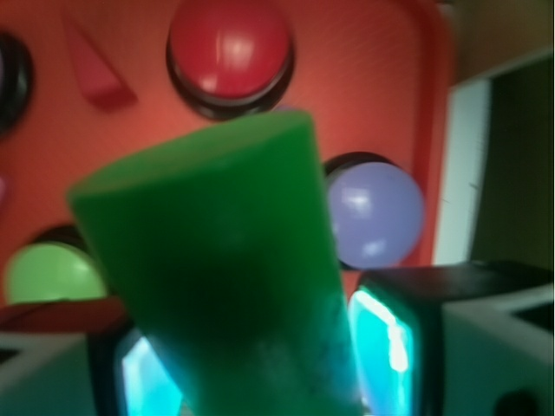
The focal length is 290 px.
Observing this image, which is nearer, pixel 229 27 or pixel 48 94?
pixel 229 27

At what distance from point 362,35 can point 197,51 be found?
119mm

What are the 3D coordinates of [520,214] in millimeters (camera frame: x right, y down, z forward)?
(215, 2, 221)

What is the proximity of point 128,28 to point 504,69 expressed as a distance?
9.63 inches

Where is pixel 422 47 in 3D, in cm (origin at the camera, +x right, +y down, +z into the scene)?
(11.6, -12.0, 19.8)

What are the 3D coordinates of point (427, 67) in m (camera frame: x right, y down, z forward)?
(0.118, -0.104, 0.197)

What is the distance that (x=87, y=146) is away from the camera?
0.19 metres

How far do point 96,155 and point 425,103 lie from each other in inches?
9.29

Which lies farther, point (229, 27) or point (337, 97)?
point (337, 97)

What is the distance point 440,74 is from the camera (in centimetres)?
19.0

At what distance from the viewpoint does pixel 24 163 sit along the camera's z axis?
0.630ft

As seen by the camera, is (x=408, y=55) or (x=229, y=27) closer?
(x=229, y=27)

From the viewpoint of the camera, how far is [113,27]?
184mm

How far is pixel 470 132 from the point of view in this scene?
0.21 meters

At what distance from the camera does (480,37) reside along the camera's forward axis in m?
0.17

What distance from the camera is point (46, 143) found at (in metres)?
0.19

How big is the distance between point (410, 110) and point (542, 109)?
12.4 cm

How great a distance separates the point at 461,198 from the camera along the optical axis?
8.63 inches

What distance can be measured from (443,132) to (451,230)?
80 millimetres

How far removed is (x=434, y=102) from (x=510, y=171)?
9.6cm

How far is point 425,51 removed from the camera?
7.72 inches
